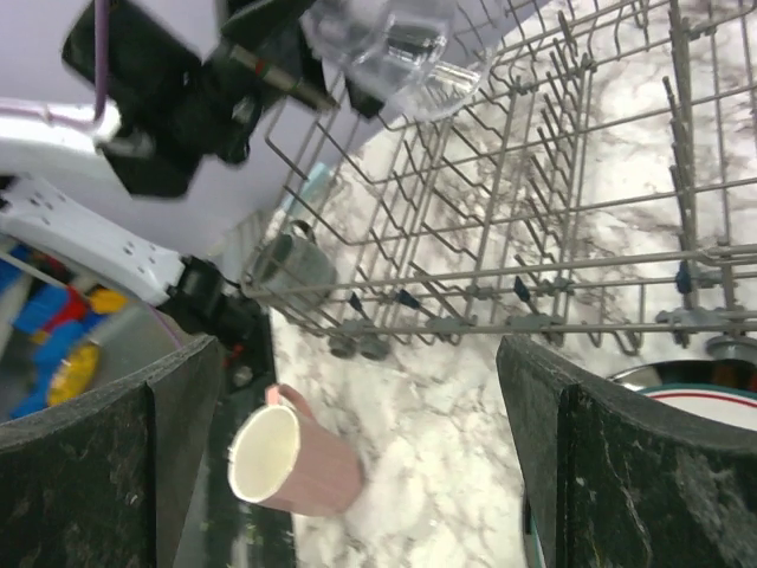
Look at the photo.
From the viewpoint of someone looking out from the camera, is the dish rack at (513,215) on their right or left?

right

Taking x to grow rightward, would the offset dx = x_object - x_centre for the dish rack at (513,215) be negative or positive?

positive

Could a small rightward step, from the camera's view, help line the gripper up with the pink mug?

no

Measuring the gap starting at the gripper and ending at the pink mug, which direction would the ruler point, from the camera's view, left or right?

left

